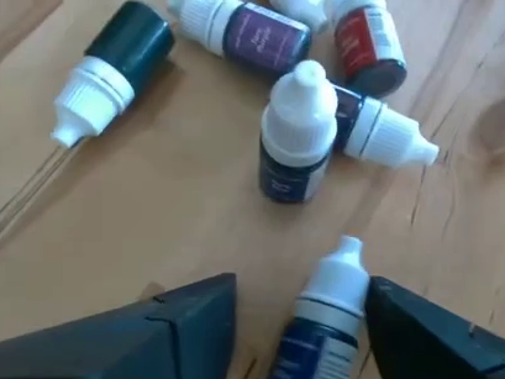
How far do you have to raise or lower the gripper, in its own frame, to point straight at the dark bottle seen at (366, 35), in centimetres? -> 6.6 centimetres up
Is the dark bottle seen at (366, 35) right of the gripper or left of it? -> Right
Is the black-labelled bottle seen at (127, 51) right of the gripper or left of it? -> Left
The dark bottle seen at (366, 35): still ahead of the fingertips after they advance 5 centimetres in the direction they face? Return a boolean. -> False
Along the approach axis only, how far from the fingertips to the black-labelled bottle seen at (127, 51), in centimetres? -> Approximately 2.6 centimetres
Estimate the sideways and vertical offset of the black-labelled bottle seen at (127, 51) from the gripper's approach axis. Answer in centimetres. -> 4.9 centimetres left / 6.2 centimetres up
